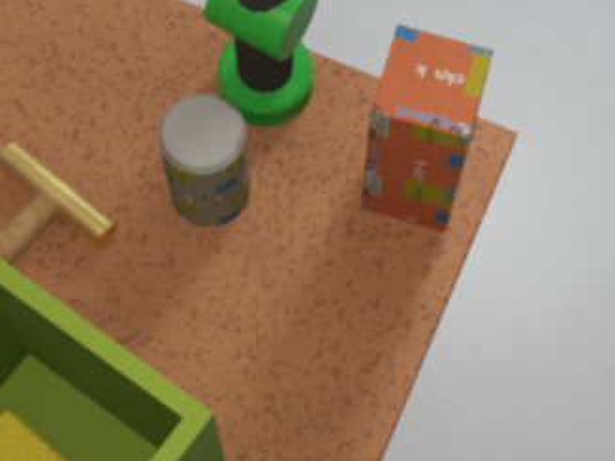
Question: How far back from the lens is the spot at pixel (119, 405) in cm? Answer in a sentence.
Answer: The spot at pixel (119, 405) sits 111.6cm from the camera.

Question: How much distance separates the camera from the spot at pixel (119, 194) in cm? Answer in a sentence.
Answer: The camera depth at the spot at pixel (119, 194) is 125.6cm.

Question: How much distance separates the camera from the can seen at (205, 158) in cm? Answer in a sentence.
Answer: The z-distance from the camera to the can seen at (205, 158) is 113.5cm.

